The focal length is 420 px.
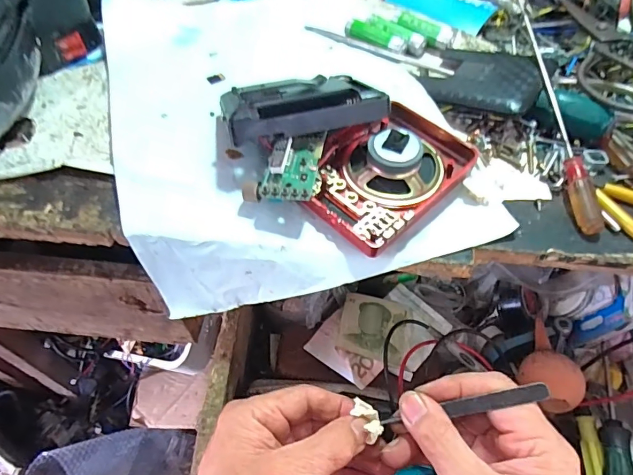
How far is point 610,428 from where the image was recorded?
0.367 metres

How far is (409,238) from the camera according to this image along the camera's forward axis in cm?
28.8

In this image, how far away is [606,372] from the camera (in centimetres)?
39.6

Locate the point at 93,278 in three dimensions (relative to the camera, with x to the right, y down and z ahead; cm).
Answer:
(-18.3, 3.4, 34.8)

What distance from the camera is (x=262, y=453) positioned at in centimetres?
23.6

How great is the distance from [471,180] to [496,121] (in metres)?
0.079

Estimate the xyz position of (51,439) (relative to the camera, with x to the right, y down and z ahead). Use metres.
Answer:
(-0.555, 0.422, 0.889)

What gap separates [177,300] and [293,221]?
103 millimetres

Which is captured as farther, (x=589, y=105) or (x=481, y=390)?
(x=589, y=105)

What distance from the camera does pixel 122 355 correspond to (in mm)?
781

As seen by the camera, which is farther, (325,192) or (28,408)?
(28,408)

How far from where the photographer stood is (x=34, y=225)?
0.293 metres

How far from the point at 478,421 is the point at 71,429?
37.92 inches

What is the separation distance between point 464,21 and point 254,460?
1.415 feet

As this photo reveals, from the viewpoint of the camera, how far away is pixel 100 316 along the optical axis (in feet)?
1.334

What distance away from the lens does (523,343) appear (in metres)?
0.399

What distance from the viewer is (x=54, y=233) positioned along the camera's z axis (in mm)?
294

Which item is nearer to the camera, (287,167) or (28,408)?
(287,167)

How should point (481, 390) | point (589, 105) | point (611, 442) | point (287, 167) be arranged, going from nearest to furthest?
point (481, 390) < point (287, 167) < point (589, 105) < point (611, 442)

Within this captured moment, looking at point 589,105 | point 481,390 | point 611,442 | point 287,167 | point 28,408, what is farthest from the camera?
point 28,408

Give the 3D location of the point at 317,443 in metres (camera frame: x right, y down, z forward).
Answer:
(0.000, 0.115, 0.237)

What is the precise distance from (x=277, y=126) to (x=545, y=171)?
0.672 ft

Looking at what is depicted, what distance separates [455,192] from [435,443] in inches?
6.64
